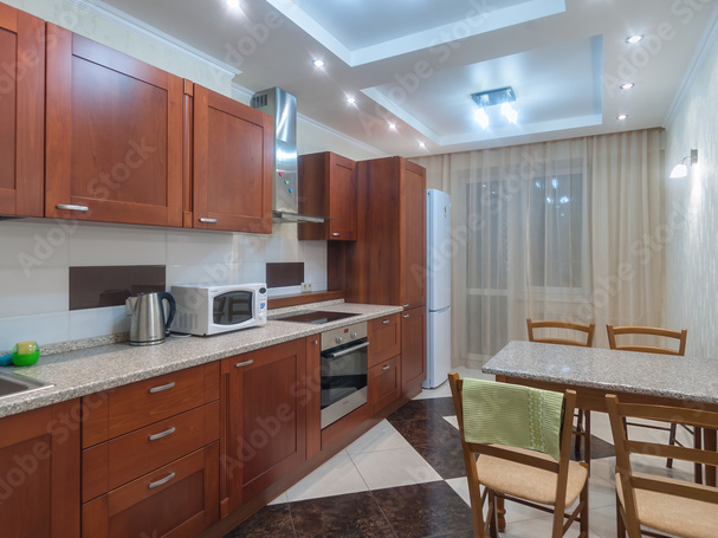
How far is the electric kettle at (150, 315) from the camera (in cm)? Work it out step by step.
Endpoints: (150, 292), (150, 344)
Physical size ≈ 26.9 cm
Apparent size = 344 - 292 = 52 px
Focal length ≈ 420 px
Distance from the camera = focal length * physical size / apparent size = 420 * 26.9 / 52 = 217.3 cm
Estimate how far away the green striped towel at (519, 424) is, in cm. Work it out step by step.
Endpoints: (462, 408), (561, 425)
Physical size ≈ 36.4 cm
Apparent size = sqrt((561 - 462)^2 + (425 - 408)^2) = 100 px
Distance from the camera = focal length * physical size / apparent size = 420 * 36.4 / 100 = 152.9 cm
